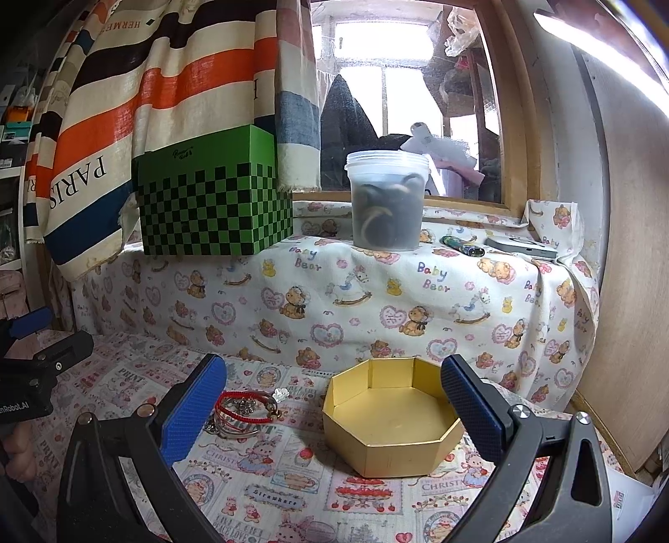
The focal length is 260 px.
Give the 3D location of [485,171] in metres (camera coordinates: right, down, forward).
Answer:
(0.287, -0.210, 0.395)

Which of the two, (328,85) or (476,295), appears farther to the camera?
(328,85)

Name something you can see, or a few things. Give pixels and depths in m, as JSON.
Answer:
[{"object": "open gold octagonal box", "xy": [389, 422], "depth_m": 0.207}, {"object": "white flower charm", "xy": [281, 392], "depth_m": 0.244}, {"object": "green checkered box", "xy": [213, 200], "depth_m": 0.232}, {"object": "lighter", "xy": [462, 246], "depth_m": 0.264}, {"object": "plastic tub", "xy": [386, 200], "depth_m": 0.248}]

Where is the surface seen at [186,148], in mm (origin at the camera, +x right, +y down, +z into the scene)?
(-160, -144, 216)

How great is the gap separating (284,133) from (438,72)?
1.482 ft

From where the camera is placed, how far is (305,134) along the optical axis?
0.263m

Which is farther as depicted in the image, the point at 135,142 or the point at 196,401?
the point at 135,142

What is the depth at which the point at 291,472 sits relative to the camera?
15.4cm

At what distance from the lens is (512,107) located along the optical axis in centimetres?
29.2

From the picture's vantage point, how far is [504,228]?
0.320 metres

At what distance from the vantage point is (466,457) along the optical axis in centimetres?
15.2

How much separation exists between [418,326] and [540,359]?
188mm

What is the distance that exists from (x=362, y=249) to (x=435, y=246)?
100 millimetres

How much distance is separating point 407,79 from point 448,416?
643 millimetres

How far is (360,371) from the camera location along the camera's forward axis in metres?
0.248

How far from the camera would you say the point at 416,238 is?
0.269 m

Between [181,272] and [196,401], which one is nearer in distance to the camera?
[196,401]

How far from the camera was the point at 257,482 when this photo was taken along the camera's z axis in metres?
0.141
